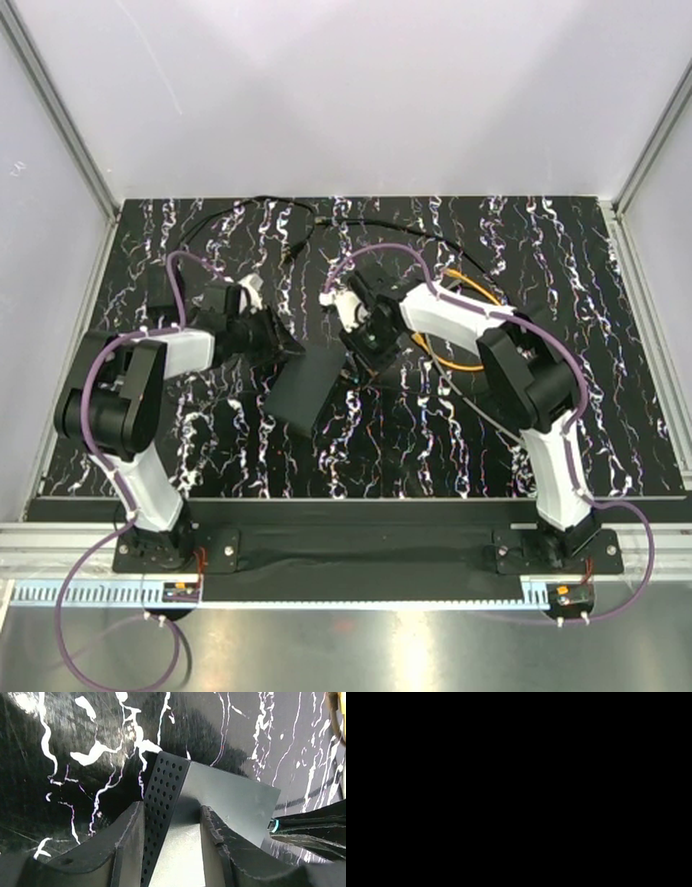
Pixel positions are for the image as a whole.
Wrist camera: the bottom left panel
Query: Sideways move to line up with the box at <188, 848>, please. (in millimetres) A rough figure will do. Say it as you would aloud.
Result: right by seven millimetres
